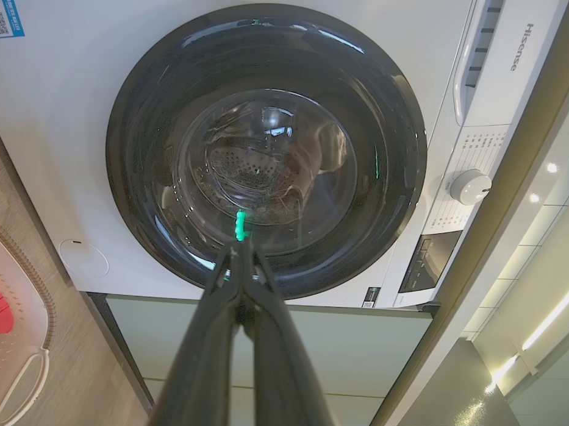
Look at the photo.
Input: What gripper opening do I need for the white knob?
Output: It measures about 4.9 cm.
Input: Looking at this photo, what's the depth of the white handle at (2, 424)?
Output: Estimated at 36.4 cm.
